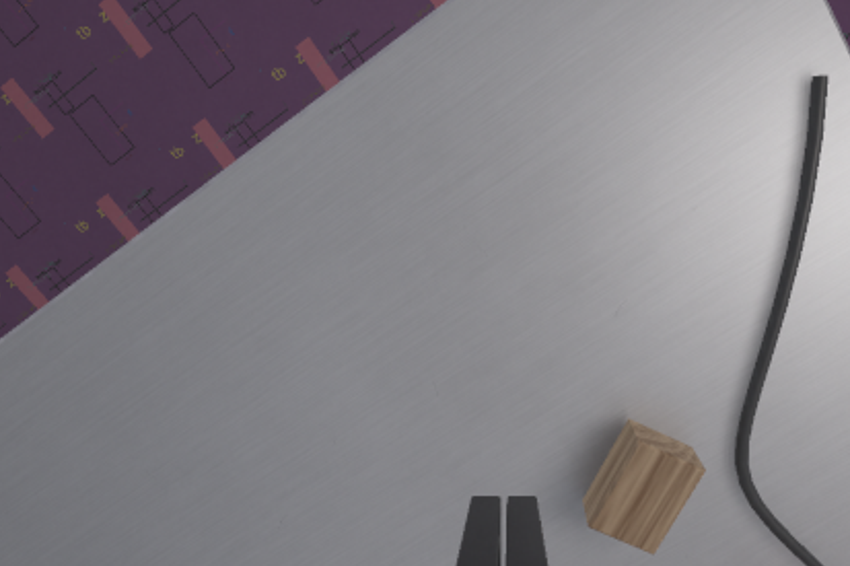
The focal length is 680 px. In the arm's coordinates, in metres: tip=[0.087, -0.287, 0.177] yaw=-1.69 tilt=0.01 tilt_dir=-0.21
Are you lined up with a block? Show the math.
Block: pixel (643, 486)
Going straight down, the gripper lands at: (507, 376)
Gap right in the picture ≈ 0.055 m
Gap up in the picture ≈ -0.040 m
Picture right, in the arm's axes = (cos(yaw), sin(yaw)) = (cos(-1.69), sin(-1.69)) = (-0.119, -0.993)
Picture up, in the arm's axes = (-sin(yaw), cos(yaw)) = (0.993, -0.119)
Move = gap right × picture right + gap up × picture up = 0.055 × (-0.119, -0.993) + (-0.040) × (0.993, -0.119) = (-0.046, -0.050) m
Target = tip + move = (0.087, -0.287) + (-0.046, -0.050) = (0.041, -0.337) m
Length of the move = √((-0.046)² + (-0.050)²) = 0.068 m
Lined up (within 0.02 m)? 0.068 ≥ 0.02, so no
